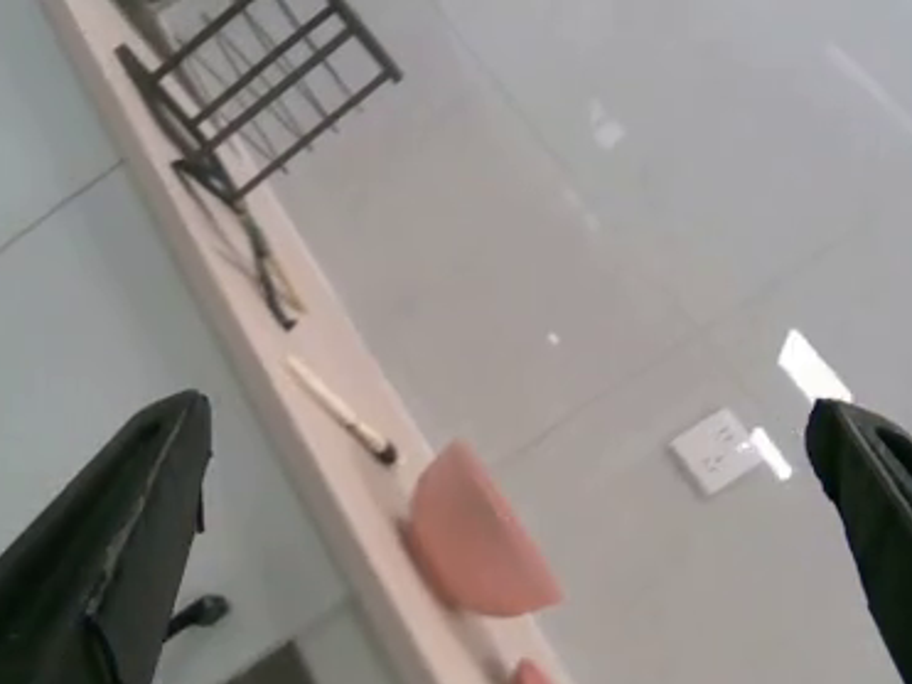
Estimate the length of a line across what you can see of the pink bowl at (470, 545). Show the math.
Actual span ~ 12.1 cm
Edges: (423, 474), (515, 614)
Span in the image = sqrt((515 - 423)**2 + (614 - 474)**2) = 168 px
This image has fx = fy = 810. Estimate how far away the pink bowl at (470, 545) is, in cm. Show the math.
Depth = focal length * actual span / span in the image = 810 * 12.1 / 168 = 58.3 cm
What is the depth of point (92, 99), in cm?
66.1
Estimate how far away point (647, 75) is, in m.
1.218
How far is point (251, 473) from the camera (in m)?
0.526
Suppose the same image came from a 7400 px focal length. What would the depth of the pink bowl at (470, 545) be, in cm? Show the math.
Depth = focal length * actual span / span in the image = 7400 * 12.1 / 168 = 533.0 cm
